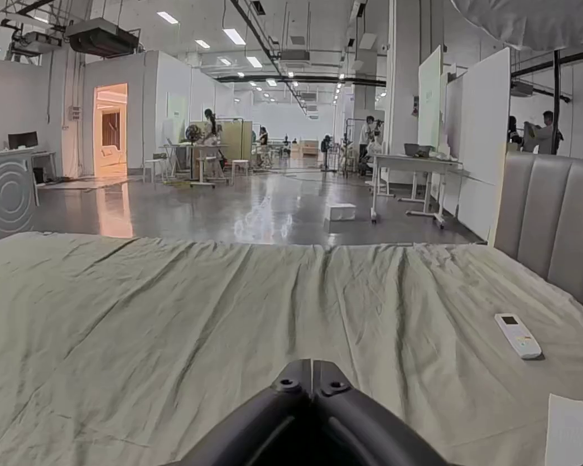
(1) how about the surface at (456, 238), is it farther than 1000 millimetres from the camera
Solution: yes
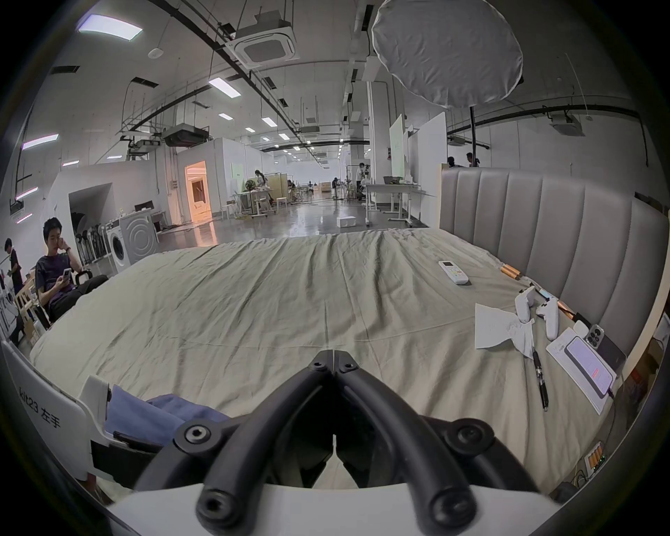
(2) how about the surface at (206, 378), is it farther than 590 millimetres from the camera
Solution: no
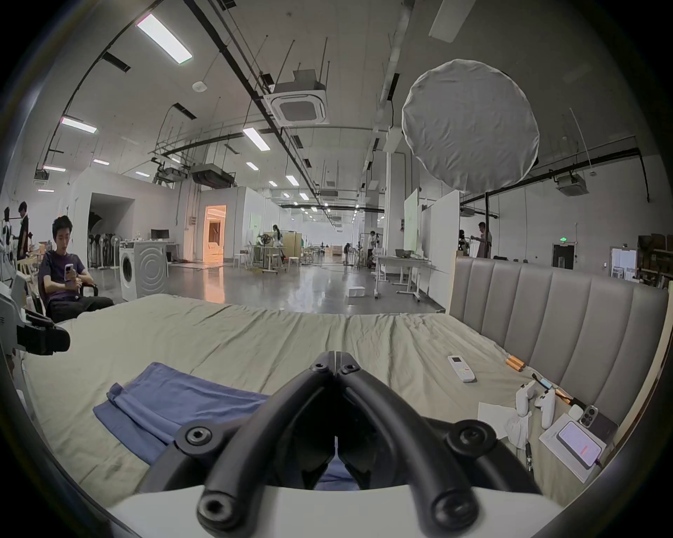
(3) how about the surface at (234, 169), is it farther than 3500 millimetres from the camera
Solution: yes
